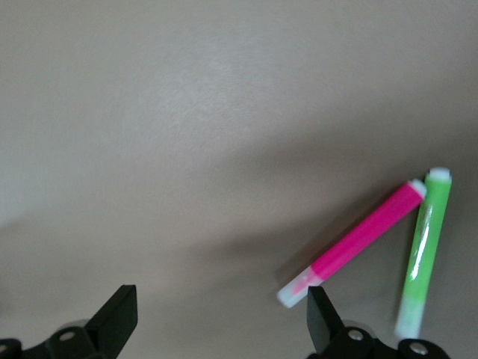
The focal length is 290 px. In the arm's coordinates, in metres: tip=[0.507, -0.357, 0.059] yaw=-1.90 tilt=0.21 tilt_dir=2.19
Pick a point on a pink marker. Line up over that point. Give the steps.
Pink marker: at (408, 196)
Where the gripper would land: (237, 241)
Gap right in the image ~ 0.118 m
Gap up in the image ~ 0.041 m
Image right, in the arm's axes = (cos(yaw), sin(yaw)) = (cos(-1.90), sin(-1.90)) = (-0.323, -0.946)
Image up, in the arm's axes = (-sin(yaw), cos(yaw)) = (0.946, -0.323)
Move = gap right * image right + gap up * image up = 0.118 * (-0.323, -0.946) + 0.041 * (0.946, -0.323) = (0.001, -0.125) m
New position = tip + move = (0.507, -0.357) + (0.001, -0.125) = (0.508, -0.482) m
Distance to move = sqrt(0.001**2 + (-0.125)**2) = 0.125 m
Lined up before moving (within 0.02 m)? 0.125 >= 0.02, so no
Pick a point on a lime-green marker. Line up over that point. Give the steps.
Lime-green marker: at (427, 229)
Where the gripper would land: (237, 241)
Gap right in the image ~ 0.134 m
Gap up in the image ~ 0.017 m
Image right, in the arm's axes = (cos(yaw), sin(yaw)) = (cos(-1.90), sin(-1.90)) = (-0.323, -0.946)
Image up, in the arm's axes = (-sin(yaw), cos(yaw)) = (0.946, -0.323)
Move = gap right * image right + gap up * image up = 0.134 * (-0.323, -0.946) + 0.017 * (0.946, -0.323) = (-0.027, -0.132) m
New position = tip + move = (0.507, -0.357) + (-0.027, -0.132) = (0.480, -0.489) m
Distance to move = sqrt((-0.027)**2 + (-0.132)**2) = 0.135 m
Lined up before moving (within 0.02 m)? 0.135 >= 0.02, so no
